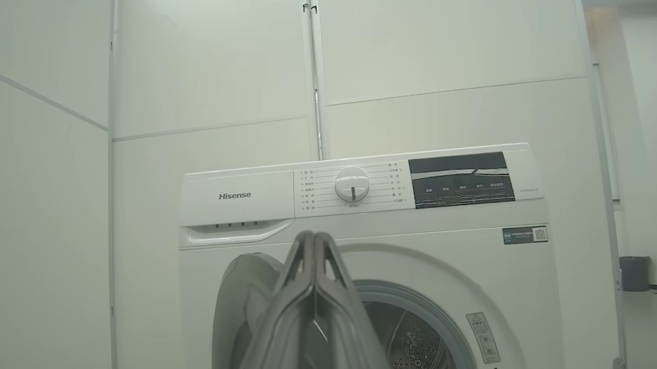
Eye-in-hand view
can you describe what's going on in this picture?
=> a white front-loading washing machine stands against pale wall panels with its round door open. a grey gripper reaches up from the bottom of the view in front of it. the machine has a knob and a dark display panel along the top.
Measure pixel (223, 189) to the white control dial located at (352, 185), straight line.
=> 15.8 centimetres
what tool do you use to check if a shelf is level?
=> a spirit level
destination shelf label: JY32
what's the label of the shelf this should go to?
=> JY32
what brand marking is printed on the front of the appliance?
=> hisense
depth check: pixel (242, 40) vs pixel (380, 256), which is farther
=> pixel (242, 40)
